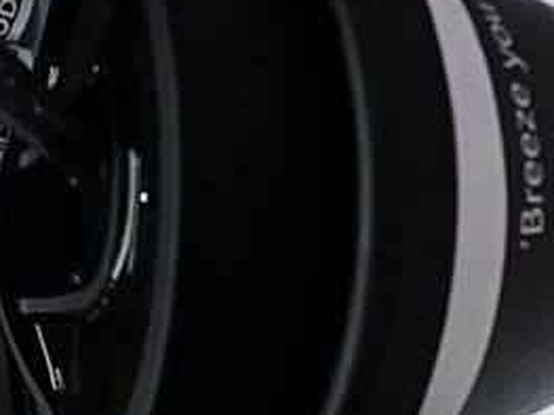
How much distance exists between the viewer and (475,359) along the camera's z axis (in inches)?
2.81

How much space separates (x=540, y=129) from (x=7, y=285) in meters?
0.080

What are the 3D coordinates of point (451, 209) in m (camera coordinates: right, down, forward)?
(0.016, 0.000, 0.065)

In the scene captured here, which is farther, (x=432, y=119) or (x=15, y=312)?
(x=15, y=312)

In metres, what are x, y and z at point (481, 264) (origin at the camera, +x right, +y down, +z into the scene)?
(0.020, 0.006, 0.068)

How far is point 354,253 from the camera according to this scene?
0.205 ft

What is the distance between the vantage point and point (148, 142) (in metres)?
0.071

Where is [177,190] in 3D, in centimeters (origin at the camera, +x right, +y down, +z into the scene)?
(-0.8, -0.1, 6.0)

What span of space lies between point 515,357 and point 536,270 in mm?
10

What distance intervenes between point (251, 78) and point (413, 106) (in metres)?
0.015

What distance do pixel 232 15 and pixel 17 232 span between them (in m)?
0.059

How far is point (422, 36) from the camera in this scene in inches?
2.61

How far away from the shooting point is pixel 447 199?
0.065 m

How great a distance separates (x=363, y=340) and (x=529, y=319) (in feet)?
0.082

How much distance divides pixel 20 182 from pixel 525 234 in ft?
0.244

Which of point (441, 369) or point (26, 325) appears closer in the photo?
point (441, 369)

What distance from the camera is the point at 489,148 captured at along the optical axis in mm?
69

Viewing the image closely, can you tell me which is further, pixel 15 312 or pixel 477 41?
pixel 15 312

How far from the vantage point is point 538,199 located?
0.244 feet

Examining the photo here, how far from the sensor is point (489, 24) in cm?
7.6

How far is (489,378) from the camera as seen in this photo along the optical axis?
2.96 inches
